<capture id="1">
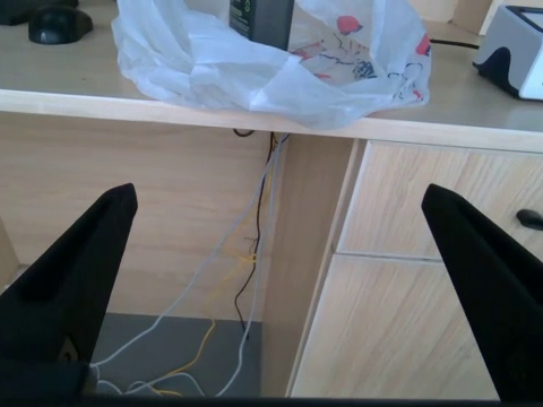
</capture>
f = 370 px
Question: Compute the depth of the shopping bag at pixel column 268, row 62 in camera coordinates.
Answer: 0.202 m

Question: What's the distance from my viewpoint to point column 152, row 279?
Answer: 1.094 m

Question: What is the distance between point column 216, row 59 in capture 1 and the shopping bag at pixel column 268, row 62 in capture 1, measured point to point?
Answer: 0.029 m

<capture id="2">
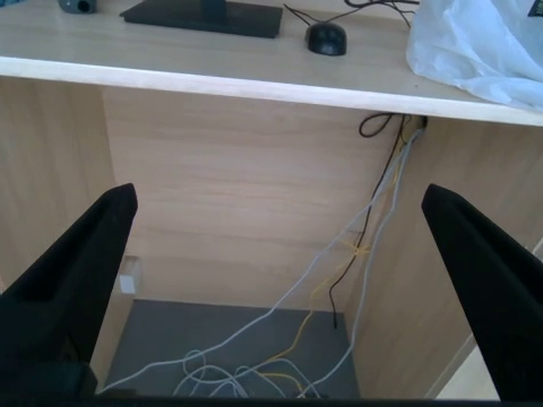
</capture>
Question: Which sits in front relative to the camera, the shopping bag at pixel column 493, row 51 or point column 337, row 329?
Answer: The shopping bag at pixel column 493, row 51

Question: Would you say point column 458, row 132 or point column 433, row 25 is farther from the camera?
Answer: Point column 458, row 132

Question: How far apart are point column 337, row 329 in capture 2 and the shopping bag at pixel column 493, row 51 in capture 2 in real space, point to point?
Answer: 1.011 m

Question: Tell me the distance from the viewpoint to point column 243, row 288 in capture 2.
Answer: 1.221 m

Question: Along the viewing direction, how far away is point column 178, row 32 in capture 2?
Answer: 0.503 m

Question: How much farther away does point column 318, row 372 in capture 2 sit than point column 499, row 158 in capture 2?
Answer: 0.513 m

